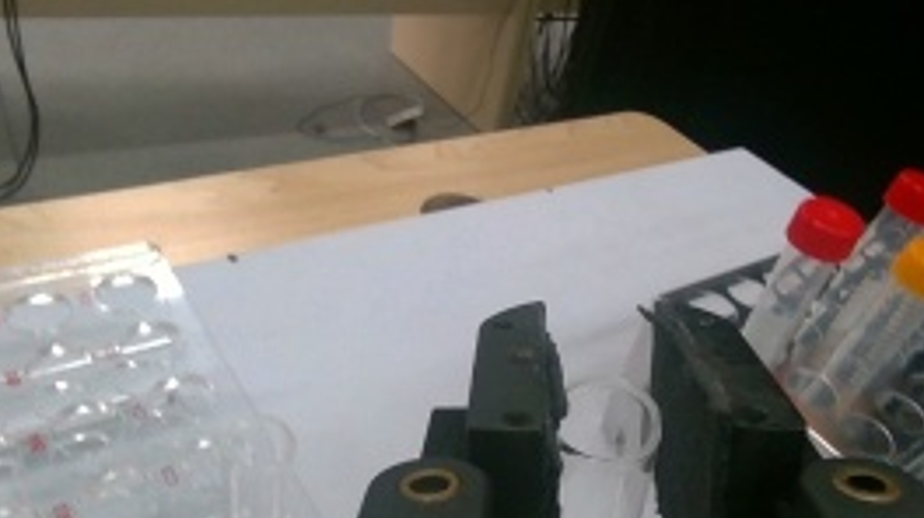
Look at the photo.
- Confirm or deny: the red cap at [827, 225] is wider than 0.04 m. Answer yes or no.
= no
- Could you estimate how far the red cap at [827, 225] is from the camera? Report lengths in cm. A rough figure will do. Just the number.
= 23
